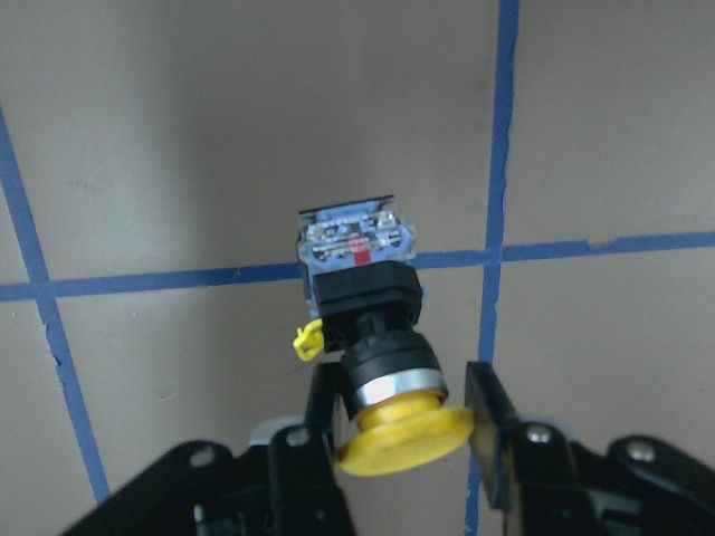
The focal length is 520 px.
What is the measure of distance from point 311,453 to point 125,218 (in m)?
0.200

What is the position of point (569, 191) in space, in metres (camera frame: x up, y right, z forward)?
(0.041, 0.113, 0.282)

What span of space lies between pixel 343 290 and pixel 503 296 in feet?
0.566

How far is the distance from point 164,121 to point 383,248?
5.59 inches

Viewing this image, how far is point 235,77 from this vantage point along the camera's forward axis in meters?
0.240

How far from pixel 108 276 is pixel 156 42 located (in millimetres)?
119

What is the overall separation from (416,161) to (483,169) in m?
0.036

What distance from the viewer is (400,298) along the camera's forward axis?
153mm

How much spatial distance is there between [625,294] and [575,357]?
49 mm

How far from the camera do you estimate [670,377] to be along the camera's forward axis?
1.107ft

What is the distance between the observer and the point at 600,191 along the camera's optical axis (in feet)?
0.934

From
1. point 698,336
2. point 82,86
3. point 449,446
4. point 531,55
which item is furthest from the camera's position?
point 698,336

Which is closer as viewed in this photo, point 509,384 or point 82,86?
point 82,86

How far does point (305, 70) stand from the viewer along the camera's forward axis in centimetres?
24.2

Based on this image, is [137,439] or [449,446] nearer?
[449,446]

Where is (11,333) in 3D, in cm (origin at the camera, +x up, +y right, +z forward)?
(-3.6, -18.8, 27.6)

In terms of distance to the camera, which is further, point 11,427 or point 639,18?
point 11,427

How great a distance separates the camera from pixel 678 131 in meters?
0.278

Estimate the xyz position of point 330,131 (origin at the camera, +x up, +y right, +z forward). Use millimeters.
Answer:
(67, -16, 254)

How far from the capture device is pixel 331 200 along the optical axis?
0.879 ft

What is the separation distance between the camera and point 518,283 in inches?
11.77

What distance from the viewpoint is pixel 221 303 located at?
0.283m

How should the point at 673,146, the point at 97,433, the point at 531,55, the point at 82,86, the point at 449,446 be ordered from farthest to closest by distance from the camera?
the point at 97,433 → the point at 673,146 → the point at 531,55 → the point at 82,86 → the point at 449,446
